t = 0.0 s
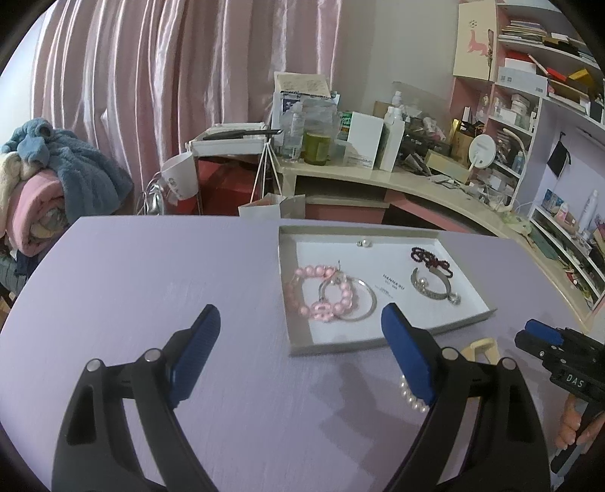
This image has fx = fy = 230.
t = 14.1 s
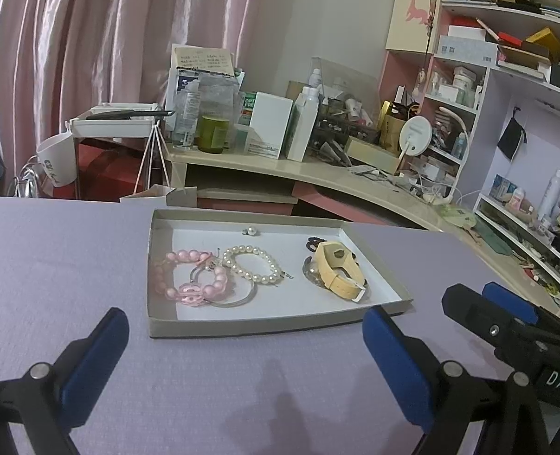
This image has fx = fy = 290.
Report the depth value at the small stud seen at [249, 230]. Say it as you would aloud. forty centimetres
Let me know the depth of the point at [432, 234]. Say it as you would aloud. sixty-three centimetres
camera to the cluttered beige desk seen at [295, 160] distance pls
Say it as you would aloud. ninety centimetres
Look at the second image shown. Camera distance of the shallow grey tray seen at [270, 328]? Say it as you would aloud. twenty-five centimetres
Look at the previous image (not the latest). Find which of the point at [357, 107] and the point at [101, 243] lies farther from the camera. the point at [357, 107]
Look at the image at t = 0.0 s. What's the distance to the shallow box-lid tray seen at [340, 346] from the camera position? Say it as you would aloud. twenty centimetres
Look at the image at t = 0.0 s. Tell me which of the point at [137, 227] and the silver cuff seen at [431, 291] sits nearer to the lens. the silver cuff seen at [431, 291]
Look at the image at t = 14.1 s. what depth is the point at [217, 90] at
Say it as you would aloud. seventy-two centimetres
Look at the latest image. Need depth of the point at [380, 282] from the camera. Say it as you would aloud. thirty-eight centimetres
